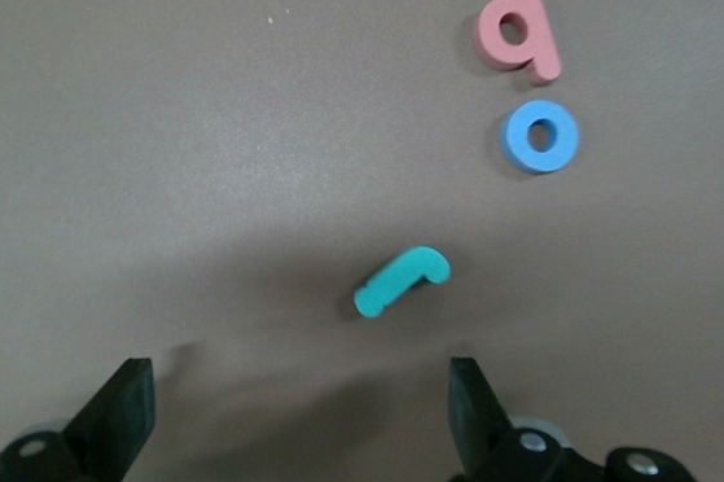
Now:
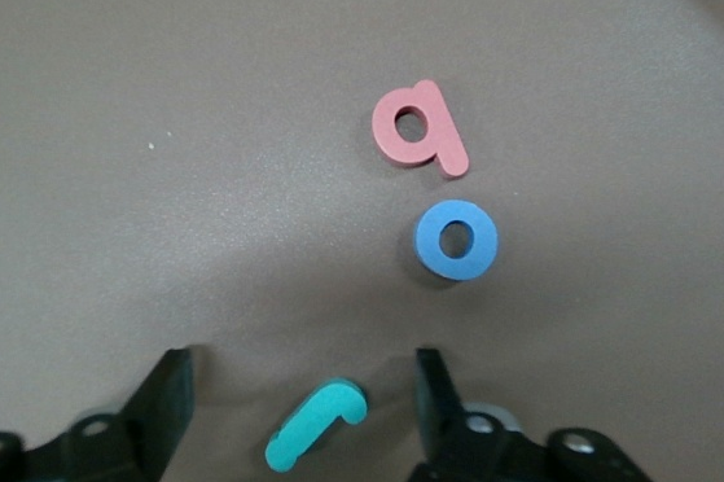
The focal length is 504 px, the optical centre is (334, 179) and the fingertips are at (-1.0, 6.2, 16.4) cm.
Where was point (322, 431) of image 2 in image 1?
[408, 285]
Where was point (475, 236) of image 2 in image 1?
[560, 134]
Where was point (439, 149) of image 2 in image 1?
[536, 54]
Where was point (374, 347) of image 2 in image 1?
[455, 225]
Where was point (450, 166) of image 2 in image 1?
[544, 70]
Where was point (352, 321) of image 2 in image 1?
[438, 200]
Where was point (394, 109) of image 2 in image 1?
[499, 14]
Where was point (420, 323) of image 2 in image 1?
[499, 207]
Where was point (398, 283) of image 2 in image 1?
[483, 171]
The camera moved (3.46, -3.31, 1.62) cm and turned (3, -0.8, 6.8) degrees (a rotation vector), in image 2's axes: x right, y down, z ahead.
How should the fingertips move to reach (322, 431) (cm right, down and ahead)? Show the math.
Same point in image 1: (408, 285)
Lens distortion: small
Corrected for the turn = (408, 285) rotated by (-3, 0.8, -6.8) degrees = (430, 303)
Parallax in y = 303 − 431 = -128 px
Pixels from centre = 303 − 179 = 124 px
Depth = (focal length × move down − pixels from centre × move ahead) ÷ parallax = (504 × (-3.31) − 124 × 1.62) ÷ (-128) = (-1668.24 − 200.88) ÷ (-128) = -1869.12 ÷ (-128) = 14.6 cm
Right of the camera = (x − centre x) × depth ÷ focal length = (322 − 334) × 14.6 ÷ 504 = -0.3 cm
Down from the camera = (y − centre y) × depth ÷ focal length = (431 − 179) × 14.6 ÷ 504 = 7.3 cm
From the fingertips = (right, down, depth) − fingertips = (-0.3, 7.3, 14.6) − (-1.0, 6.2, 16.4) = (0.7, 1.1, -1.8) cm
Is that point where the fingertips would close? yes
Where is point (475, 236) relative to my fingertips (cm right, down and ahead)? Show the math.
Same point in image 1: (560, 134)
Lens distortion: small
Corrected for the turn = (560, 134) rotated by (-3, 0.8, -6.8) degrees = (562, 133)
Parallax in y = 133 − 236 = -103 px
Pixels from centre = 133 − 179 = -46 px
Depth = (focal length × move down − pixels from centre × move ahead) ÷ parallax = (504 × (-3.31) − (-46) × 1.62) ÷ (-103) = (-1668.24 − (-74.52)) ÷ (-103) = -1593.72 ÷ (-103) = 15.5 cm
Right of the camera = (x − centre x) × depth ÷ focal length = (475 − 334) × 15.5 ÷ 504 = 4.3 cm
Down from the camera = (y − centre y) × depth ÷ focal length = (236 − 179) × 15.5 ÷ 504 = 1.8 cm
From the fingertips = (right, down, depth) − fingertips = (4.3, 1.8, 15.5) − (-1.0, 6.2, 16.4) = (5.3, -4.4, -0.9) cm
Is that point where the fingertips would close? no
